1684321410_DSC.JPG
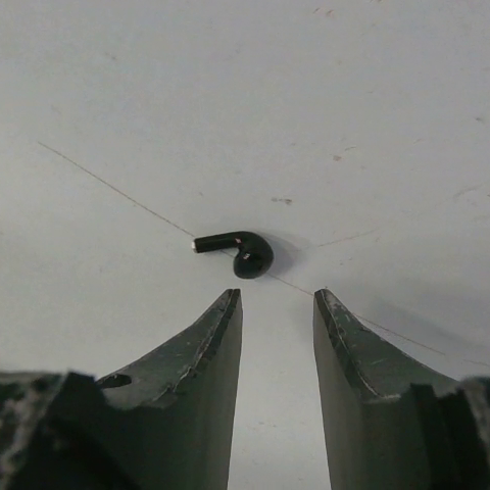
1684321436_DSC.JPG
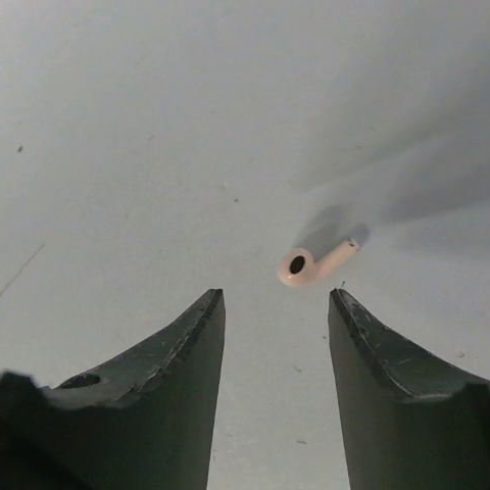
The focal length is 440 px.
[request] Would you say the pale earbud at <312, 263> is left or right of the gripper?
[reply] right
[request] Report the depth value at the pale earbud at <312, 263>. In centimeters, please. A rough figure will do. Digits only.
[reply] 17
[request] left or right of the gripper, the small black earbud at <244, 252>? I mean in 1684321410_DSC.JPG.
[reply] left
